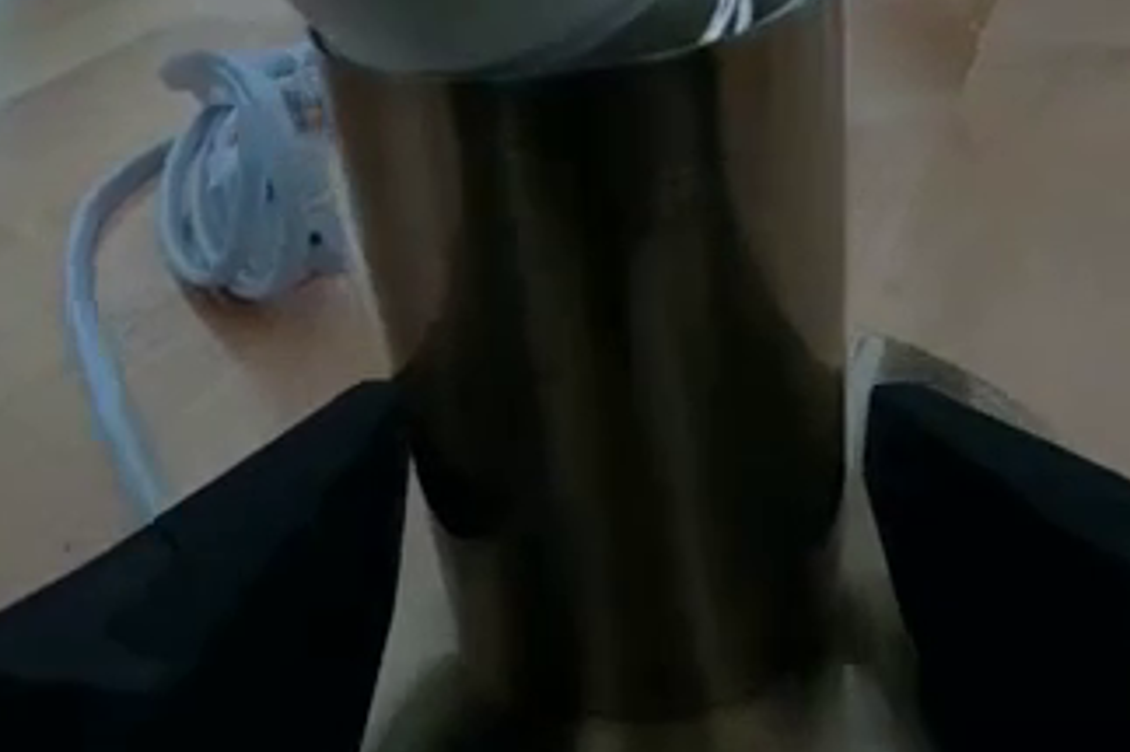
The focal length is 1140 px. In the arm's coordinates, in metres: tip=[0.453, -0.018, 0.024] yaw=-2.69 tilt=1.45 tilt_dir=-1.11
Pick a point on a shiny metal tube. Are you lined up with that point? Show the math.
Shiny metal tube: pixel (606, 372)
Spot straight below the gripper: (657, 676)
Offset right in the image ≈ -0.002 m
Offset up in the image ≈ -0.016 m, ignoring height (the point only appears above the landing spot because of the viewpoint)
Image right, in the arm's axes = (cos(yaw), sin(yaw)) = (cos(-2.69), sin(-2.69)) = (-0.900, -0.436)
Image up, in the arm's axes = (-sin(yaw), cos(yaw)) = (0.436, -0.900)
Move = offset right · image right + offset up · image up = -0.002 · (-0.900, -0.436) + (-0.016) · (0.436, -0.900) = (-0.005, 0.015) m
New position = tip + move = (0.453, -0.018) + (-0.005, 0.015) = (0.448, -0.003) m
Length of the move = √((-0.005)² + 0.015²) = 0.016 m
Lined up (within 0.02 m)? 0.016 < 0.02, so yes
